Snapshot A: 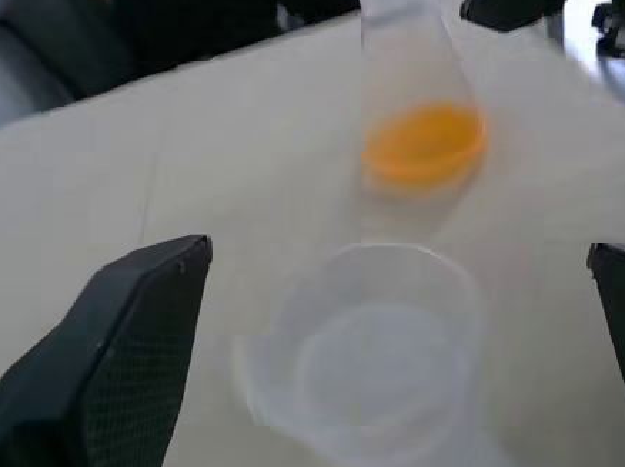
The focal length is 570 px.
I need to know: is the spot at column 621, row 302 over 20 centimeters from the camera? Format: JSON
{"estimate": false}

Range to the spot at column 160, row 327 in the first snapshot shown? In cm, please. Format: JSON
{"estimate_cm": 7.9}

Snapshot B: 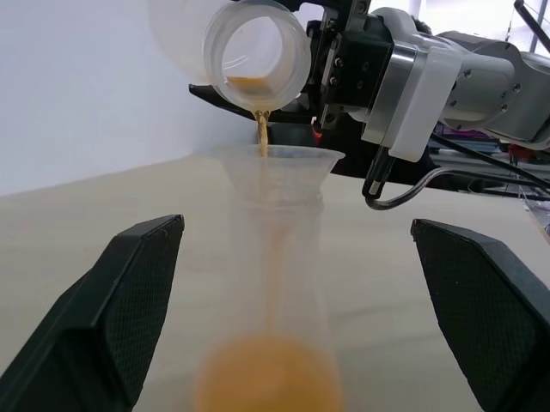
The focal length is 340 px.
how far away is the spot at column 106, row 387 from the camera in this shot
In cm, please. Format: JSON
{"estimate_cm": 6.2}

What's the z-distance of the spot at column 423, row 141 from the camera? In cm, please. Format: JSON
{"estimate_cm": 15.7}

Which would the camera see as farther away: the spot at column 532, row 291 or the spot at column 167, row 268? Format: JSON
{"estimate": "spot at column 167, row 268"}

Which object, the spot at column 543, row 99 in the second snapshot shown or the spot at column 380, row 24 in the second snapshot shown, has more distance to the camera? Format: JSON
{"estimate": "spot at column 543, row 99 in the second snapshot shown"}

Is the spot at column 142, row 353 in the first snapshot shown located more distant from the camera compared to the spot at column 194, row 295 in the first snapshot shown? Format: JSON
{"estimate": false}

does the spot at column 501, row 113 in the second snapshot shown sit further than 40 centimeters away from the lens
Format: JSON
{"estimate": false}

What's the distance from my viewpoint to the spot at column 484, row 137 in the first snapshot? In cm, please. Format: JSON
{"estimate_cm": 39.9}

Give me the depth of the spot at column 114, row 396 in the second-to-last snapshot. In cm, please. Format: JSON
{"estimate_cm": 6.6}

